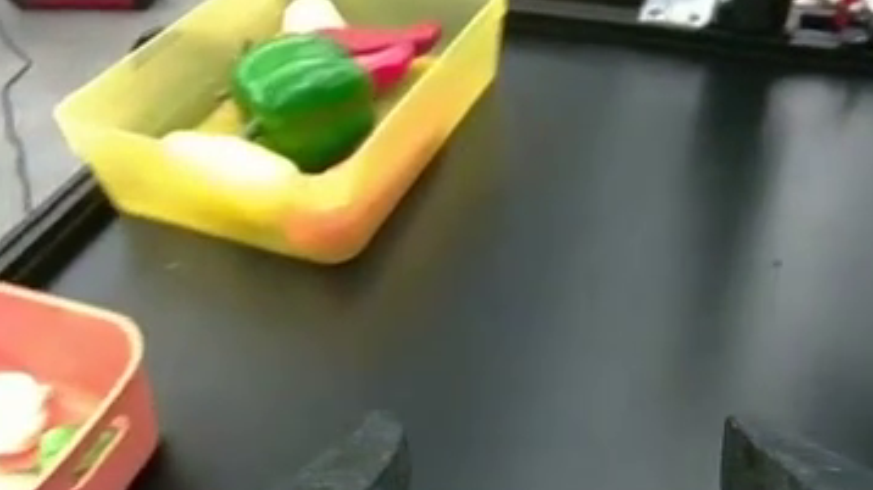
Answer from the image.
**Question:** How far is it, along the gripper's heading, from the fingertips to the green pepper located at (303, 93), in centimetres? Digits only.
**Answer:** 37.1

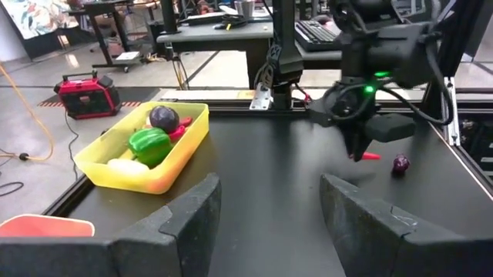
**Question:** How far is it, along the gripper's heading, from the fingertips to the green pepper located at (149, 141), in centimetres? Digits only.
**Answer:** 36.5

